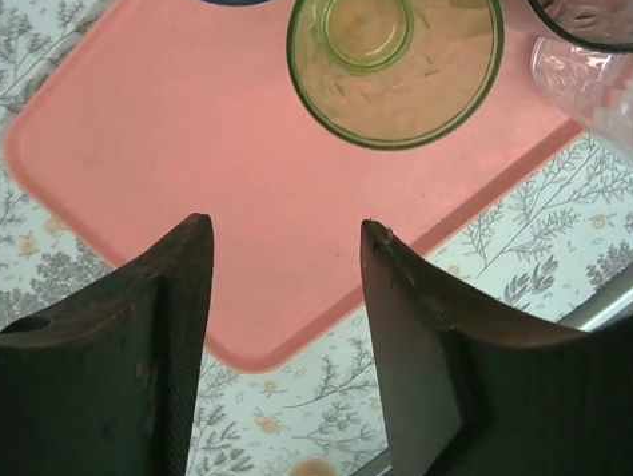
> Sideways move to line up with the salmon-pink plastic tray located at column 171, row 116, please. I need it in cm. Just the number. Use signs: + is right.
-7.9
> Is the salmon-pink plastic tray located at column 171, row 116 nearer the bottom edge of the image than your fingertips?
no
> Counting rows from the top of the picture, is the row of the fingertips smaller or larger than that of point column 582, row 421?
smaller
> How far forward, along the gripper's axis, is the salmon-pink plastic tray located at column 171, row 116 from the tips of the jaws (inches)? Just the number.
6.8
